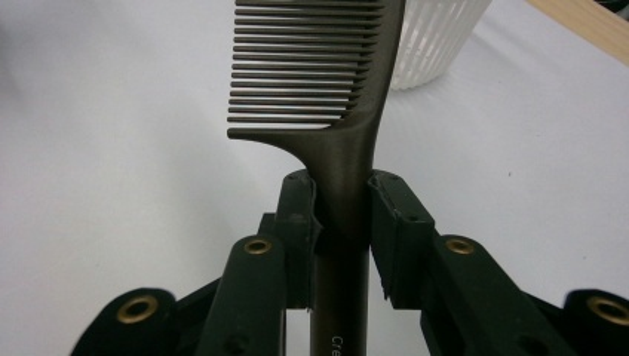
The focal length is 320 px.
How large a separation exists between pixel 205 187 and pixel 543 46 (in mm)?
308

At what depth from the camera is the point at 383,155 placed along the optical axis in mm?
230

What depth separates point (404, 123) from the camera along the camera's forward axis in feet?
0.796

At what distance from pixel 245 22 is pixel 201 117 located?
0.536 ft

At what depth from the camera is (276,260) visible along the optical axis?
2.56 inches

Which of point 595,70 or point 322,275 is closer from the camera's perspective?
point 322,275

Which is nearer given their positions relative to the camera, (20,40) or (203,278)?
(203,278)

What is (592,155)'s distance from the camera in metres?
0.234

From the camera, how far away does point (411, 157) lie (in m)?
0.230

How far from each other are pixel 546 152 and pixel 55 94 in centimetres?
37.3

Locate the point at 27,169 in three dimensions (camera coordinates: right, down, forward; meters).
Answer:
(-0.195, -0.005, 0.218)

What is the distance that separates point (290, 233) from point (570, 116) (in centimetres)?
27.7

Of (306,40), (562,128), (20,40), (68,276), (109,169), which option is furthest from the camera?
(20,40)

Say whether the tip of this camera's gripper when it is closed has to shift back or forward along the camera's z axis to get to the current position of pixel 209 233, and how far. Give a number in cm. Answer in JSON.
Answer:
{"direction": "forward", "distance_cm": 9.0}

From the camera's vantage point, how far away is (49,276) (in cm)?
18.8

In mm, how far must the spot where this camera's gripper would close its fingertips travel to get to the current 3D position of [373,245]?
26

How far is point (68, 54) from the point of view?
10.45 inches

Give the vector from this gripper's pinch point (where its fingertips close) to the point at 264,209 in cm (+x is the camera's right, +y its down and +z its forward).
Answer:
(-4.1, 1.5, 9.8)

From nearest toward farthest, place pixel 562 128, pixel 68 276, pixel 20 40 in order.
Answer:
1. pixel 68 276
2. pixel 562 128
3. pixel 20 40

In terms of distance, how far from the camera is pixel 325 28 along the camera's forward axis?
0.090 m

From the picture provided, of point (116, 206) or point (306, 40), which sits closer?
point (306, 40)

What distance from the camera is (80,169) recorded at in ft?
0.719

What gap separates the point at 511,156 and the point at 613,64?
144mm

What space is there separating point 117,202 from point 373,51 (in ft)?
0.638

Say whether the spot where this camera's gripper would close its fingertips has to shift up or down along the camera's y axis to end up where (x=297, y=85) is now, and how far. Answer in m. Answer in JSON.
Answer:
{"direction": "up", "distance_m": 0.033}

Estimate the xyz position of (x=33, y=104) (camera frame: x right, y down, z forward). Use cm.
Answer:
(-21.2, -5.5, 24.2)

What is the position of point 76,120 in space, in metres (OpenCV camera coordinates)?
(-0.176, -0.042, 0.237)
